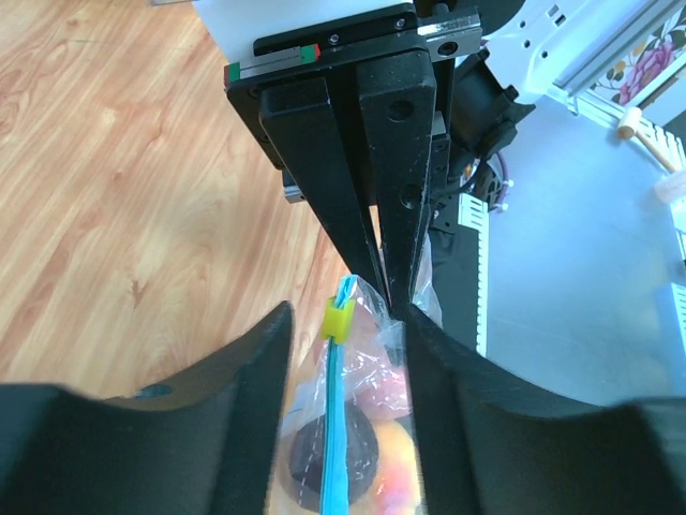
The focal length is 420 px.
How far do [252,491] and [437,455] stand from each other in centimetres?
4.3

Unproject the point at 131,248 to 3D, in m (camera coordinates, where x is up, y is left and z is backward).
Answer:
(0.010, 0.186, -0.353)

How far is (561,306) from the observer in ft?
1.693

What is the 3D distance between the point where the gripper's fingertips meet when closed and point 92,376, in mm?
256

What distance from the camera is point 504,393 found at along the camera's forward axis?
3.00 inches

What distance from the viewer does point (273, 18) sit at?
117mm

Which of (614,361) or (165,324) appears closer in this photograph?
(165,324)

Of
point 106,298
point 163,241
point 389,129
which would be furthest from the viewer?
point 163,241

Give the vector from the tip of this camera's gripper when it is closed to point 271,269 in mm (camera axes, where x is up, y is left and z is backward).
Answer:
(12, 73, -246)

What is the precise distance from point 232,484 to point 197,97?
44.1 cm

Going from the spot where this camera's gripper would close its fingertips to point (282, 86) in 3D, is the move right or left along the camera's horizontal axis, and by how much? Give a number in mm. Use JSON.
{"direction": "left", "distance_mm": 18}

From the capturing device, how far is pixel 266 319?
13.2 centimetres

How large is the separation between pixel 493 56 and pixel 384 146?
1.053 ft

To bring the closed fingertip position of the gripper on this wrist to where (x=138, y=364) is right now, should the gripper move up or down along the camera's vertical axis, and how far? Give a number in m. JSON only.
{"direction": "down", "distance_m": 0.060}

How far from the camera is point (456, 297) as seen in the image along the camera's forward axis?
1.506 feet

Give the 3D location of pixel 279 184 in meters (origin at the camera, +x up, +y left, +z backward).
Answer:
(0.079, 0.074, -0.435)

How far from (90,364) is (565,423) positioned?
350 millimetres

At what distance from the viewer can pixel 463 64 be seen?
398 millimetres

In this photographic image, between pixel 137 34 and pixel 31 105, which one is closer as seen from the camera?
pixel 31 105

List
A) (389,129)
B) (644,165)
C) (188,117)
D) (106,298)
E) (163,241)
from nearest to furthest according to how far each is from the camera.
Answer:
(389,129) < (106,298) < (163,241) < (188,117) < (644,165)

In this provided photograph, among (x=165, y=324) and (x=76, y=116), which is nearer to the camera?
(x=165, y=324)

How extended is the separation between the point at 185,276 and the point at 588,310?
484 mm

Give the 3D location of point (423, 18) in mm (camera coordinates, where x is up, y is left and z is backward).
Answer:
(72, -22, -123)

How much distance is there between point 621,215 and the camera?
64.6cm

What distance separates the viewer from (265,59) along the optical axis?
0.121 meters

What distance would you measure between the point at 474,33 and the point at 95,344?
32.8 centimetres

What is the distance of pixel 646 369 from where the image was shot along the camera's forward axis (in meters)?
0.532
